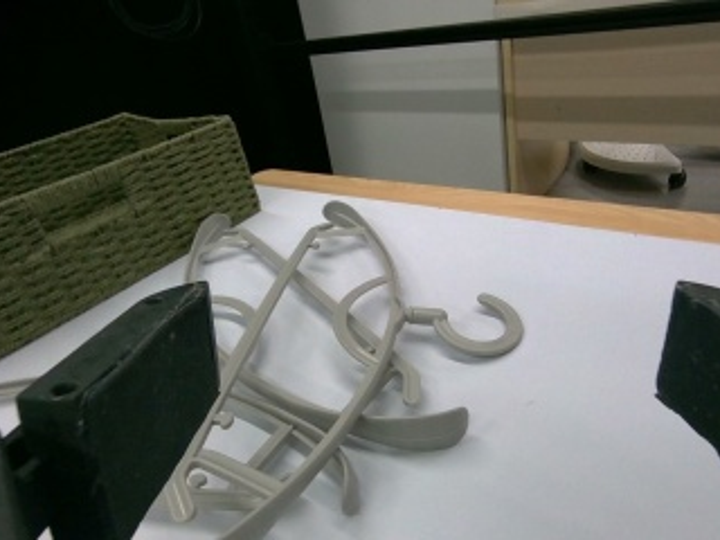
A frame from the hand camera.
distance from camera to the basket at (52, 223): 461 mm
